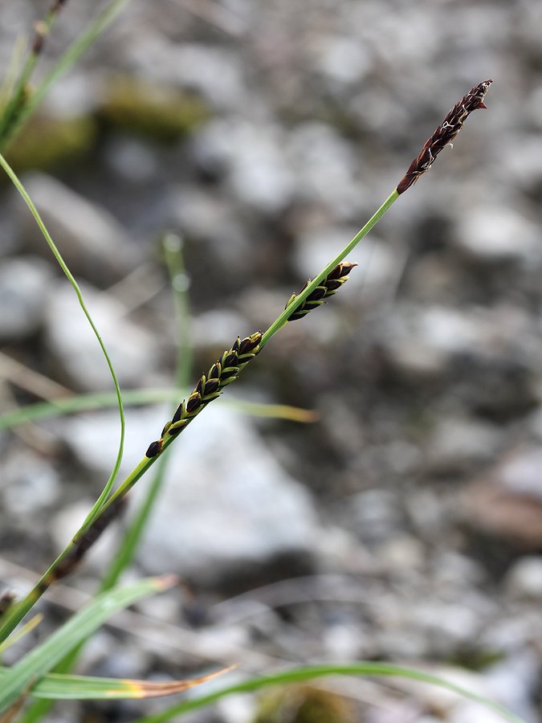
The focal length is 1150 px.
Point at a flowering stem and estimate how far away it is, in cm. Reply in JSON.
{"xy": [327, 269], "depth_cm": 13.4}
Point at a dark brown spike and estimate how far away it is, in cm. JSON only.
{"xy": [445, 133], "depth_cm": 13.0}
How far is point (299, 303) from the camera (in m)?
0.134
